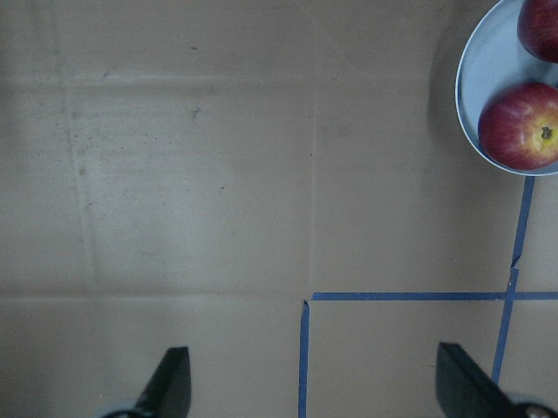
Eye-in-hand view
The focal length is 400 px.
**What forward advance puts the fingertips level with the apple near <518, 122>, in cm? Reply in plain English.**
The apple near <518, 122> lies ahead of the gripper tips, along the gripper axis, by 19.7 centimeters.

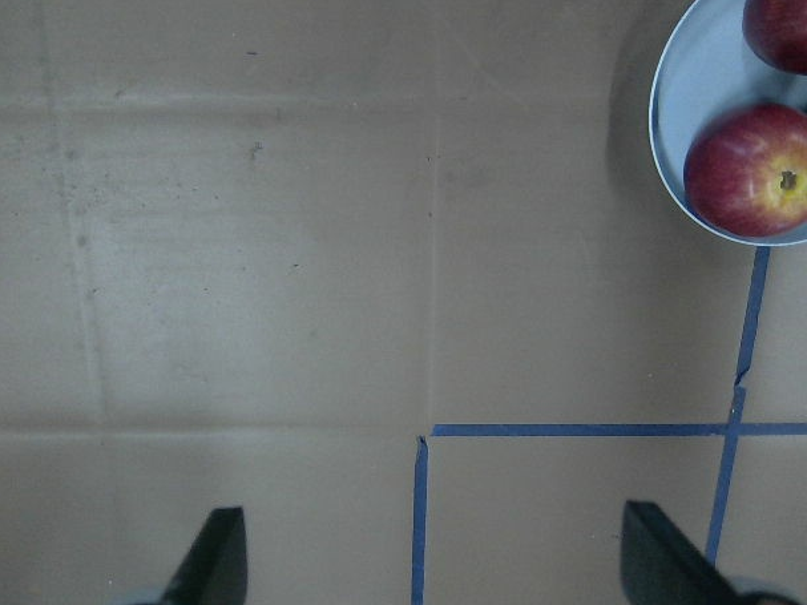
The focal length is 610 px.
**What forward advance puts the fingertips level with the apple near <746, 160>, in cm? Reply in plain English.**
The apple near <746, 160> lies ahead of the gripper tips, along the gripper axis, by 19.9 centimeters.

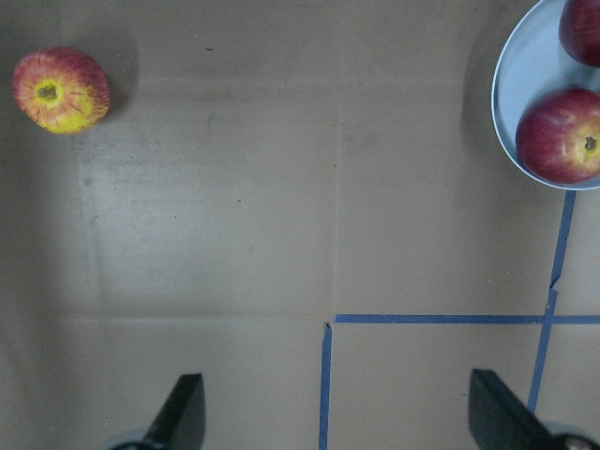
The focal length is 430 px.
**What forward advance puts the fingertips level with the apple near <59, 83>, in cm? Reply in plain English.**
The apple near <59, 83> lies ahead of the gripper tips, along the gripper axis, by 19.6 centimeters.

